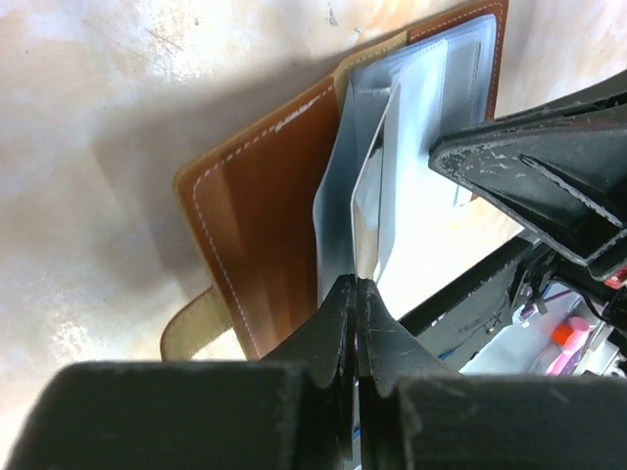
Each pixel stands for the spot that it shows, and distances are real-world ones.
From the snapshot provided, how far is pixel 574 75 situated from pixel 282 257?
0.237m

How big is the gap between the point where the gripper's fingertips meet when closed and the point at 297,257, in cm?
2.3

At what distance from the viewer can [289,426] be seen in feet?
0.103

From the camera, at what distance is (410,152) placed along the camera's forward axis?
6.60 inches

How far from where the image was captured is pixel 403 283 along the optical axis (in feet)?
0.793

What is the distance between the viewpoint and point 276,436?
3.1cm

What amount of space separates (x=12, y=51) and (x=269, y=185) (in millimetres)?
68

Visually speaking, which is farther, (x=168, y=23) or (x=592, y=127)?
(x=592, y=127)

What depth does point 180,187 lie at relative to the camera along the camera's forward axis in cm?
11.8

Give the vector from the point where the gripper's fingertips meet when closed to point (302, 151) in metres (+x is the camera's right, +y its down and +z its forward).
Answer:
(-0.018, -0.046, -0.013)

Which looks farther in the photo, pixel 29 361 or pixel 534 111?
pixel 534 111

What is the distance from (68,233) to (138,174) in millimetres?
22

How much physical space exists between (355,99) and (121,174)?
2.89 inches

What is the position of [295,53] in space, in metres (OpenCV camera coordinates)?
(-0.005, -0.053, 0.123)

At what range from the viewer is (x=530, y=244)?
0.376m

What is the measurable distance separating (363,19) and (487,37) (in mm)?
67

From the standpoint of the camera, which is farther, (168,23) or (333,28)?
(333,28)

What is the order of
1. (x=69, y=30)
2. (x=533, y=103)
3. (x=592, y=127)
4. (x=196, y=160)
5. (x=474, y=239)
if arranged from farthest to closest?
(x=474, y=239), (x=533, y=103), (x=592, y=127), (x=196, y=160), (x=69, y=30)

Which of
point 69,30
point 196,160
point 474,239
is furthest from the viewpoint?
point 474,239

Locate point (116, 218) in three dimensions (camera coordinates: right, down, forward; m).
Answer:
(-0.051, -0.004, 0.115)

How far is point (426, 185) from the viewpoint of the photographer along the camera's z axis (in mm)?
192

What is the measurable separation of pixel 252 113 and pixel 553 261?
40.2 centimetres

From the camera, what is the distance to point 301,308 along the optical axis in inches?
6.42

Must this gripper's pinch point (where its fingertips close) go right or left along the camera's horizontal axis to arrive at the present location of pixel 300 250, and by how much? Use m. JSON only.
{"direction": "left", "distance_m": 0.019}

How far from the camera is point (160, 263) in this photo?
0.131m

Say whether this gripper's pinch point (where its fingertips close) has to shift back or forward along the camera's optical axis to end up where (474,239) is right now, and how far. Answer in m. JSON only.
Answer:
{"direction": "forward", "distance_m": 0.132}

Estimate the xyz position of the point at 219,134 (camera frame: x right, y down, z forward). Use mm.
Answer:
(-26, -28, 122)
